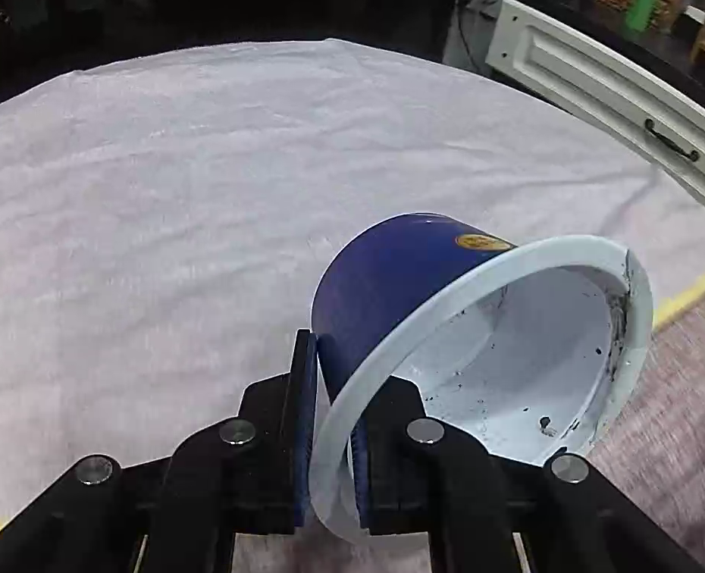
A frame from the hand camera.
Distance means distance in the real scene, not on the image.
pixel x=89, y=229 ↔ pixel x=435, y=12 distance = 132.8 cm
pixel x=199, y=550 distance to camera = 5.3 cm
pixel x=126, y=386 z distance from camera = 18.8 cm
distance between pixel x=537, y=504 and pixel x=36, y=267 = 25.5 cm
greater camera distance (pixel x=89, y=229, pixel x=435, y=12) = pixel x=435, y=12
3D dist pixel x=199, y=550 to pixel x=126, y=386 = 15.8 cm
